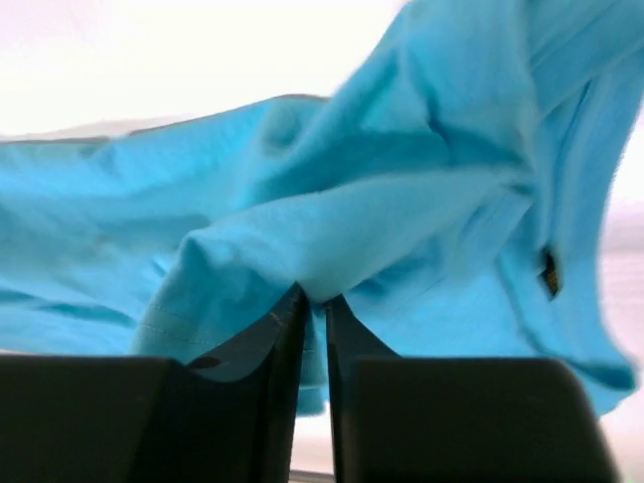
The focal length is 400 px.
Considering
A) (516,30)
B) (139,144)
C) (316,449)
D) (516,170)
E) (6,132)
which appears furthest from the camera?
(316,449)

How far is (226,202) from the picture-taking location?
196mm

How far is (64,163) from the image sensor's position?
20.8 cm

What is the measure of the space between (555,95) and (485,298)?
0.338ft

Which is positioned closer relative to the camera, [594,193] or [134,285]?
[594,193]

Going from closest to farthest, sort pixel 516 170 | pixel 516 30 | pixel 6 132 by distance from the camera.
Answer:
pixel 516 30, pixel 516 170, pixel 6 132

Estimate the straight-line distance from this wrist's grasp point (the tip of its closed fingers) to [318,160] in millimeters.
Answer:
55

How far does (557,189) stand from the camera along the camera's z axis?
167mm

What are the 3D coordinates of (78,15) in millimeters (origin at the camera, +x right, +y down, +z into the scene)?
(-113, -100, 176)

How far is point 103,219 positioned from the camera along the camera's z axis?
227 millimetres

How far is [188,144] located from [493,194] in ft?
0.46

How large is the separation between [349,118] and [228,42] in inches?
2.47

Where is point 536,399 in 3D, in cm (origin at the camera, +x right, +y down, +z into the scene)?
(1.7, 1.3, 3.2)

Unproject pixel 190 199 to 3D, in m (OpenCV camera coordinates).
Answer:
(-0.074, -0.020, 0.207)

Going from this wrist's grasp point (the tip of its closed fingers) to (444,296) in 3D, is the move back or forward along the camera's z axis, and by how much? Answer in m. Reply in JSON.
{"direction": "forward", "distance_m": 0.058}

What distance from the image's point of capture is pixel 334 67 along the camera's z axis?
6.44 inches

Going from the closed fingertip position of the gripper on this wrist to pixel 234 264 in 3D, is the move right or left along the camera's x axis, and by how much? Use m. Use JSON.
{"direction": "left", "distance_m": 0.037}

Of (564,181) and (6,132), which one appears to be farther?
(6,132)

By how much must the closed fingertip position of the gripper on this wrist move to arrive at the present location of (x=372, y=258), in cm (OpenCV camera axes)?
(2.2, -1.2, 0.4)

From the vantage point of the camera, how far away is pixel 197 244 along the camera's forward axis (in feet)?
0.58

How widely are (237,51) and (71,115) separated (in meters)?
0.10

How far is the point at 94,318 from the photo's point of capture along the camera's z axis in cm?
28.6

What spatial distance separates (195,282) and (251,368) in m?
0.12

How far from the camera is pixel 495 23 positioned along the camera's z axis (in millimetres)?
131

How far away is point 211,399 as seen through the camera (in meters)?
0.05

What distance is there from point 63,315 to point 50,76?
6.97 inches

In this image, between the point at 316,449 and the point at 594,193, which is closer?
the point at 594,193
